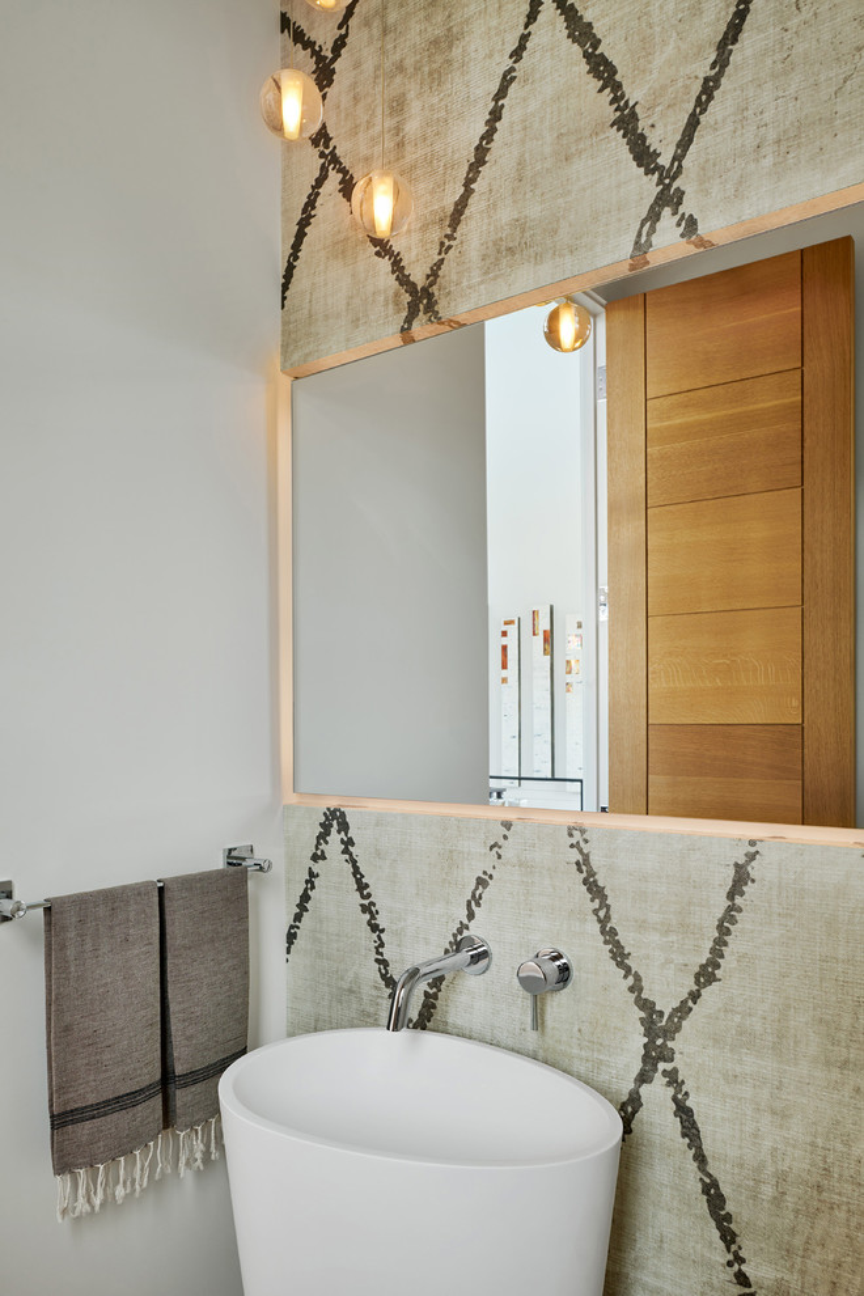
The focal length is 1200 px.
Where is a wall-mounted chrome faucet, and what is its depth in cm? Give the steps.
Location: (435, 968)
Edges: (388, 1015), (485, 943)
Apparent size = √((485 − 388)² + (1015 − 943)²) = 121 px
True size ≈ 16.0 cm
Depth = focal length × true size ÷ apparent size = 1200 × 16.0 ÷ 121 = 158.7 cm
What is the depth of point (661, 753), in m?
1.489
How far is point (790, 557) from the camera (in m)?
1.392
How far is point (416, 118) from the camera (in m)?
1.749
